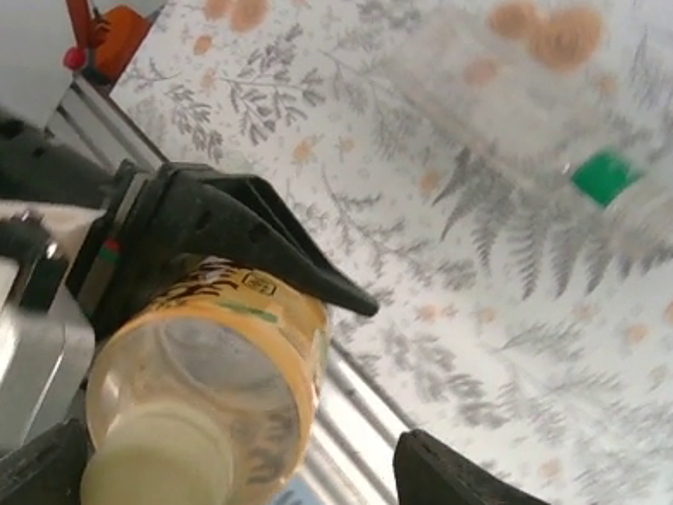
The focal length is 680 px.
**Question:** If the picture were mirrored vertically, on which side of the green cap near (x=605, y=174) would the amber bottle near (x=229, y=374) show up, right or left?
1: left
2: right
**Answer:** 1

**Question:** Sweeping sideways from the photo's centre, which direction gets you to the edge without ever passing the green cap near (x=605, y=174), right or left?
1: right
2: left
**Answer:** 2

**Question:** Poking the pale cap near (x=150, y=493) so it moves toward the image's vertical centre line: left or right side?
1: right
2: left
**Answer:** 2

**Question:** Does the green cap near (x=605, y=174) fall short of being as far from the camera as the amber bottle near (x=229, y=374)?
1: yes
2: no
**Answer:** 2

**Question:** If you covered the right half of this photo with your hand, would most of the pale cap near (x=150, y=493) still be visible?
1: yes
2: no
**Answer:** 1

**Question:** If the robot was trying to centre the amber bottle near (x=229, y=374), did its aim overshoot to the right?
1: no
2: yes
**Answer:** 2

